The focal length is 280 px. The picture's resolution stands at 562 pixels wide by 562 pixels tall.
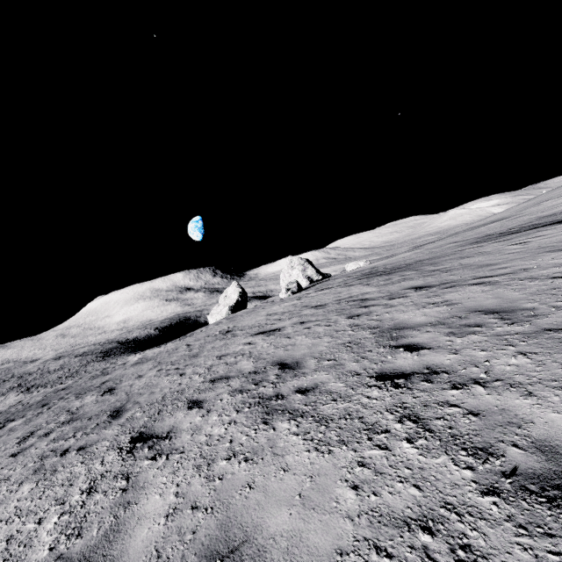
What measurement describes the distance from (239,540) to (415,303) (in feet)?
21.9

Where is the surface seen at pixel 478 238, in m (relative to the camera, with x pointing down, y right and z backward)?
(-3.00, 13.90, -19.81)

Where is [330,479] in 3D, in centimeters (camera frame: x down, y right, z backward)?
(185, 46, -262)

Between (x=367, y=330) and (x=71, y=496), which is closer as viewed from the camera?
(x=71, y=496)

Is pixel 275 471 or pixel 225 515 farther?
pixel 275 471

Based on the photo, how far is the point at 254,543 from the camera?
225cm

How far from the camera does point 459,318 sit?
5.53 metres

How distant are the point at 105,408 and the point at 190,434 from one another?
429 cm

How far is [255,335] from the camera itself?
10.3 meters

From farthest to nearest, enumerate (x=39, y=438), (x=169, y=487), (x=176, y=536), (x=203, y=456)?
1. (x=39, y=438)
2. (x=203, y=456)
3. (x=169, y=487)
4. (x=176, y=536)

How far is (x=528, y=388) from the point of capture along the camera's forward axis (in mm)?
3027

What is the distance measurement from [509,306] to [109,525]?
22.6 feet

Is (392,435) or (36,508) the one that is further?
(36,508)

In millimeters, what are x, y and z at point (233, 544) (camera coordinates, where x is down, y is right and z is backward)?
(2150, -390, -2289)

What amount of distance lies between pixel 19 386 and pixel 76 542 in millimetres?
106581

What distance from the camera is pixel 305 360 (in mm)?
5820

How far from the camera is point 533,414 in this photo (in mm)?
2668

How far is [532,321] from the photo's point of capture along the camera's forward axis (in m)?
4.45

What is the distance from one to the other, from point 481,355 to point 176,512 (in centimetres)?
422

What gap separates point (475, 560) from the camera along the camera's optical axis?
172 cm

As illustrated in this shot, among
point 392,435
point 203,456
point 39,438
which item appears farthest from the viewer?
point 39,438

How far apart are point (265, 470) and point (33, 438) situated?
22.4 feet

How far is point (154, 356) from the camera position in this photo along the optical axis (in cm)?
1473
